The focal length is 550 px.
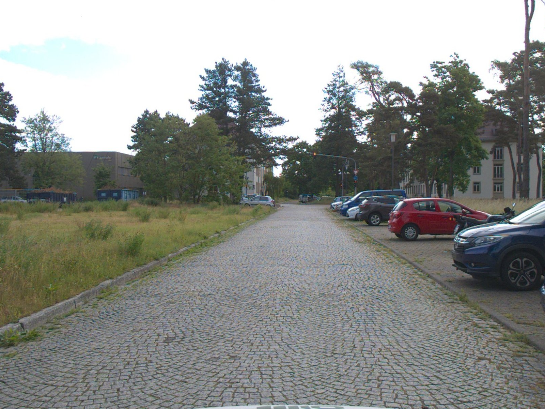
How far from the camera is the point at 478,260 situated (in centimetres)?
954

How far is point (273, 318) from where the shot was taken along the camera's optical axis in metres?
7.01

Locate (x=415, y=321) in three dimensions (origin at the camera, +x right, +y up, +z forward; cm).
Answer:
(181, -141, 701)

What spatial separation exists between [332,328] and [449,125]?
193 ft

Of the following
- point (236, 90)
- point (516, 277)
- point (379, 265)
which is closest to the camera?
point (516, 277)

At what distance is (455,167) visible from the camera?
232 feet

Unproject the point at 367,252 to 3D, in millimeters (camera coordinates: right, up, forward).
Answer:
(2580, -1247, 15028)

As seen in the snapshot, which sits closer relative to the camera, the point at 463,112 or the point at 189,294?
the point at 189,294

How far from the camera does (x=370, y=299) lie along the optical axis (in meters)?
8.27

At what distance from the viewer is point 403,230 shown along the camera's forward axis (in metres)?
19.7

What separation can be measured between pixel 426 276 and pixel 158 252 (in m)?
6.43

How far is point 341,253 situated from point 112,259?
230 inches

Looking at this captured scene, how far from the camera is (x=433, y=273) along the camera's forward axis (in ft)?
37.3

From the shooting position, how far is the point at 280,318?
7011 millimetres

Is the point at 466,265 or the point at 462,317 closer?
the point at 462,317

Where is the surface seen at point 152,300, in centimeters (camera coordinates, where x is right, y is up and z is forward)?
(-181, -139, 832)

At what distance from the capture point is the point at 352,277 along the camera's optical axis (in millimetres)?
10300

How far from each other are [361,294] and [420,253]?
6.97 metres

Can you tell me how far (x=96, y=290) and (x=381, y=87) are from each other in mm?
74002

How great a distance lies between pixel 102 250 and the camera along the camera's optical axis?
12647mm

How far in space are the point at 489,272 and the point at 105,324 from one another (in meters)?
6.45

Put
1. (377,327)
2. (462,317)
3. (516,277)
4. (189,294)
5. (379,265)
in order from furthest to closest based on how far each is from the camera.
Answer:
(379,265) > (516,277) > (189,294) > (462,317) > (377,327)
